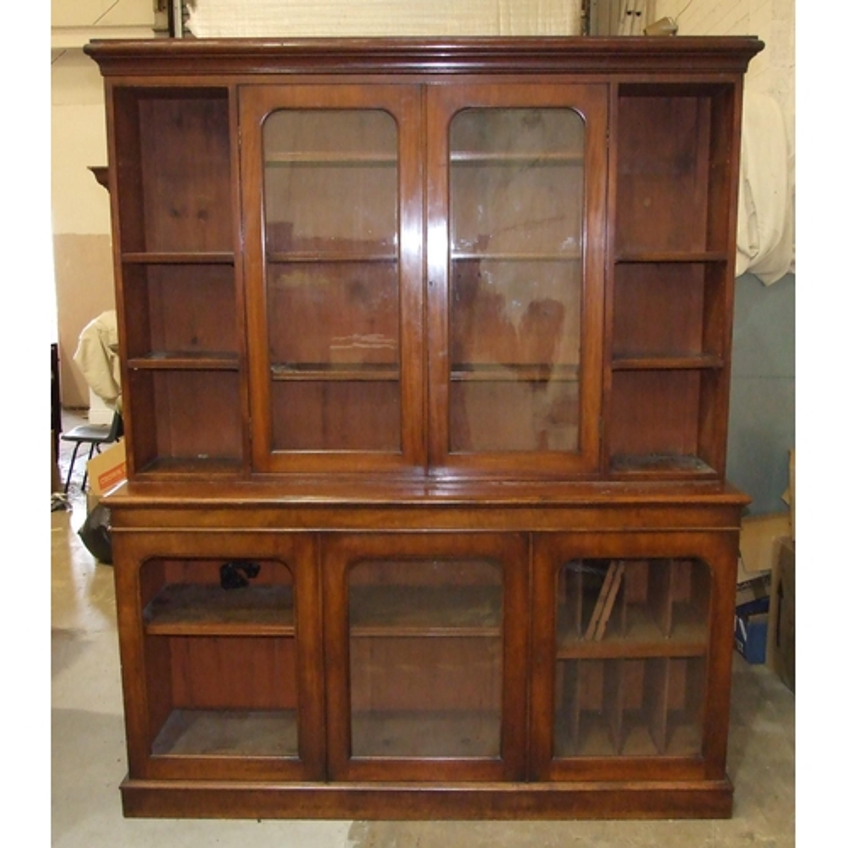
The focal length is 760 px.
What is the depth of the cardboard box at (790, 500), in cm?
283.6
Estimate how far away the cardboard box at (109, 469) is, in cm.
387.9
